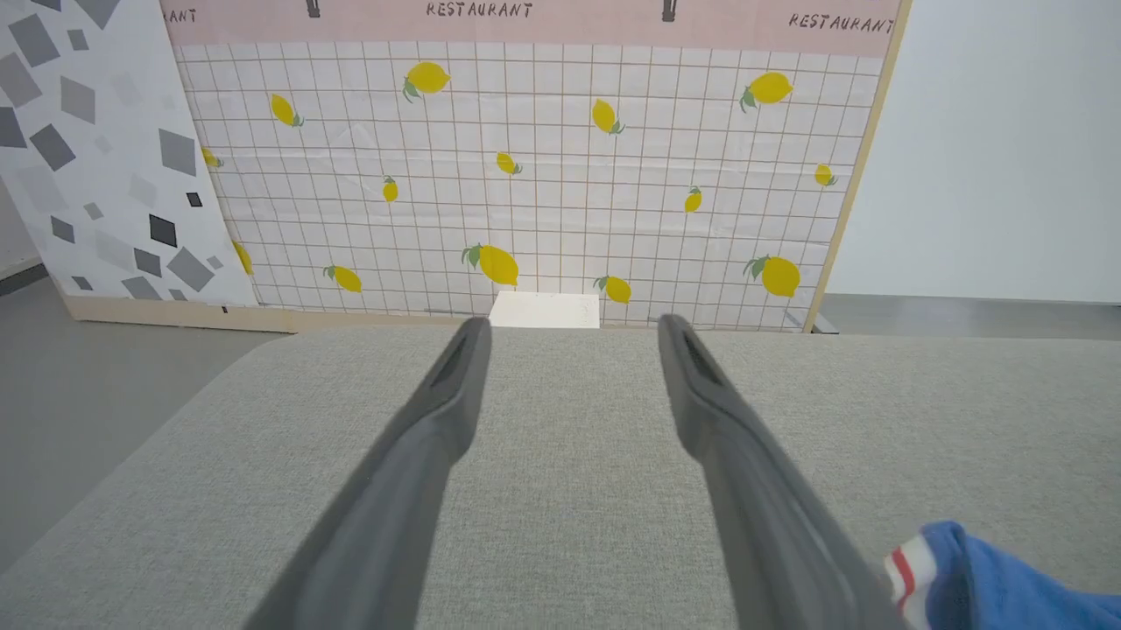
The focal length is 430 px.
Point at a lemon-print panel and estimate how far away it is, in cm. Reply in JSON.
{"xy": [526, 174], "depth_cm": 82.0}
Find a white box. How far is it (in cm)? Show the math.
Pixel: (546, 309)
Edge pixels: (492, 308), (599, 312)
Apparent span = sqrt((599 - 492)^2 + (312 - 308)^2) = 107 px
Actual span: about 22.0 cm
Distance from the camera = focal length * actual span / apparent span = 430 * 22.0 / 107 = 88.4 cm
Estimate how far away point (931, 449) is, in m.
0.268
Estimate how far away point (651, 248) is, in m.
0.879
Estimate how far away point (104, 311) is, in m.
1.043
